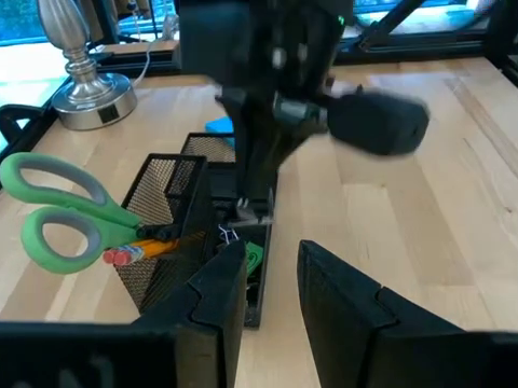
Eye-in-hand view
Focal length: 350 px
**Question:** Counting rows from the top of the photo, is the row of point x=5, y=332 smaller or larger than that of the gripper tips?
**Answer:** Larger.

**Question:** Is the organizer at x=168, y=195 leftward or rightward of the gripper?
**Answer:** Left.

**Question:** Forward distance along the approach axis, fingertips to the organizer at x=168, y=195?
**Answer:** ~20.6 cm.

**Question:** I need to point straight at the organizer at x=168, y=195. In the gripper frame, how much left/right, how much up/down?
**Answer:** Left: 7.2 cm, down: 5.2 cm.

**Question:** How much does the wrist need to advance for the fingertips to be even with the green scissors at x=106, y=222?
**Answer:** ~11.0 cm.

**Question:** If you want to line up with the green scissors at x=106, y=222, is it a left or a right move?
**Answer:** Left.

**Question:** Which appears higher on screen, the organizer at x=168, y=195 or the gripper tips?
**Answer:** The organizer at x=168, y=195.

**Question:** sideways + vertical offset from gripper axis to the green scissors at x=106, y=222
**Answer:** Left: 9.4 cm, down: 3.6 cm.

